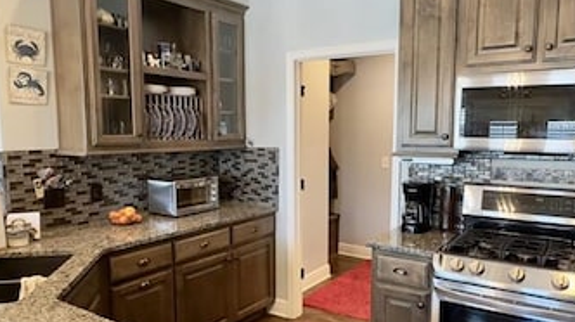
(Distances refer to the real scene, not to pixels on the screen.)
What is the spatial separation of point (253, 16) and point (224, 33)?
0.29 metres

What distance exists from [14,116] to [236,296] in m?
1.86

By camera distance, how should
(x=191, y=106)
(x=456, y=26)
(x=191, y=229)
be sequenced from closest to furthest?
(x=456, y=26), (x=191, y=229), (x=191, y=106)

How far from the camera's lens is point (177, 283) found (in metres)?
2.93

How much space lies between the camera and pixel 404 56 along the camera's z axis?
2.63 m

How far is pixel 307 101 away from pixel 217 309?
194cm

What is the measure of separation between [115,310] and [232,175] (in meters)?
1.66

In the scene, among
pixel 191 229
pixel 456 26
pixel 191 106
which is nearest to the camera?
pixel 456 26

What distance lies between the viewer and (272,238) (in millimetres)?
3726

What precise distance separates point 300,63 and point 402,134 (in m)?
1.26

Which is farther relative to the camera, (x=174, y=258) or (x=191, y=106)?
(x=191, y=106)

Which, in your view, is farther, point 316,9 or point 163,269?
point 316,9

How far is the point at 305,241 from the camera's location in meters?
4.30

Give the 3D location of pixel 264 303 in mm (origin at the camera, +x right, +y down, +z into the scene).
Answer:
(-180, 1157, 3667)

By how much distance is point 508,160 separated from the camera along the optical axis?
8.64 feet

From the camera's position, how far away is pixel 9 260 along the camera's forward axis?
2.37 m

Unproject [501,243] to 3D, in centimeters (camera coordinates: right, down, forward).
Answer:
(113, 44, 234)

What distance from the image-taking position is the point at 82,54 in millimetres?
2806

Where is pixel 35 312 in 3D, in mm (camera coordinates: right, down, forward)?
(-836, 509, 1556)

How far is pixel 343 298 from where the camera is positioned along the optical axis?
13.5 feet

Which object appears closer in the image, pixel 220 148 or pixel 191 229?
pixel 191 229

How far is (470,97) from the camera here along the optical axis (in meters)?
2.43

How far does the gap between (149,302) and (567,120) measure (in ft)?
8.16
